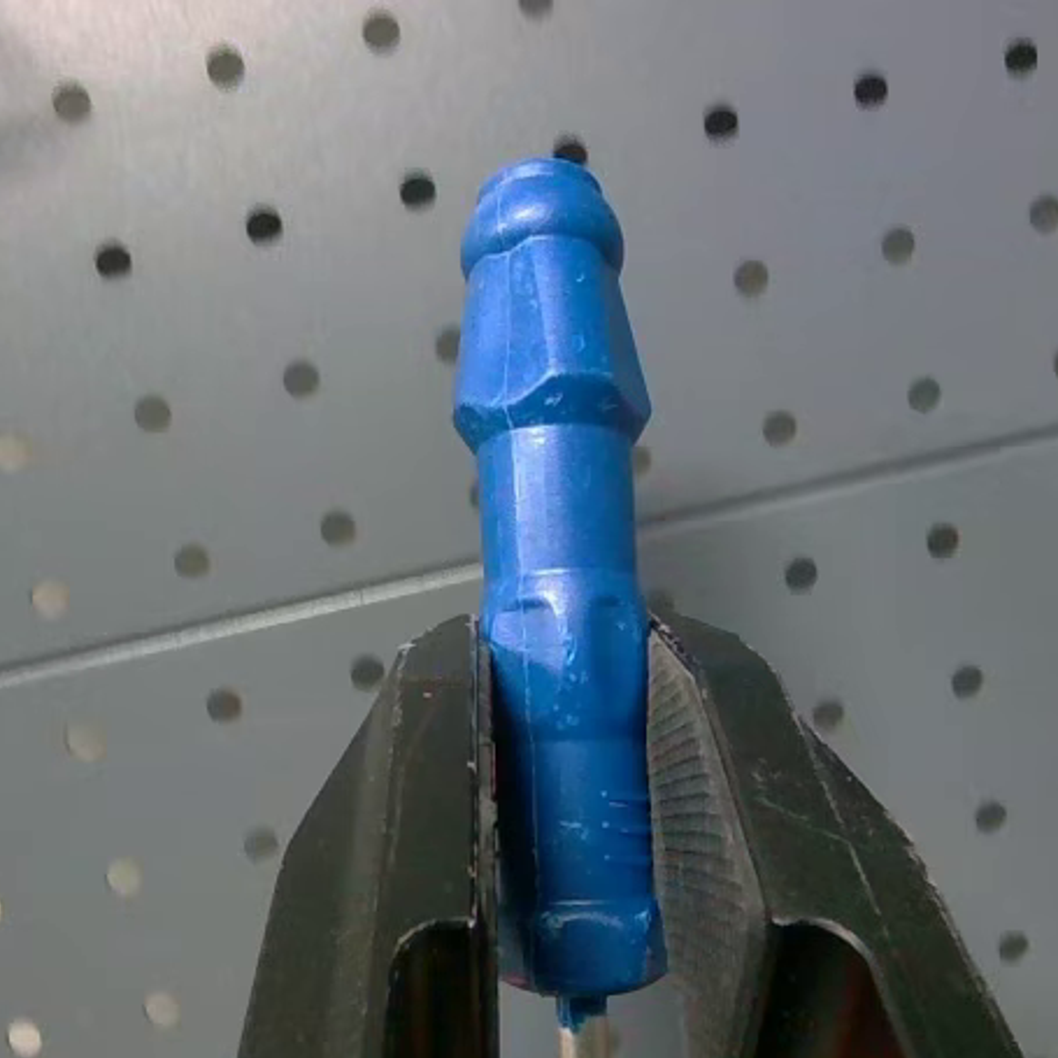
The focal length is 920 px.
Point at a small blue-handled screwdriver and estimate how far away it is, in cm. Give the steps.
Position in the image: (559, 605)
Edges: (544, 159), (569, 998)
Apparent size = √((569 - 544)² + (998 - 159)²) = 839 px
Real size ≈ 9.1 cm
Distance from the camera = focal length · real size / apparent size = 920 · 9.1 / 839 = 10.0 cm
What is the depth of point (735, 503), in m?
0.183
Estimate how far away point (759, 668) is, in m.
0.083
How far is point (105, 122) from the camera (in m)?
0.173
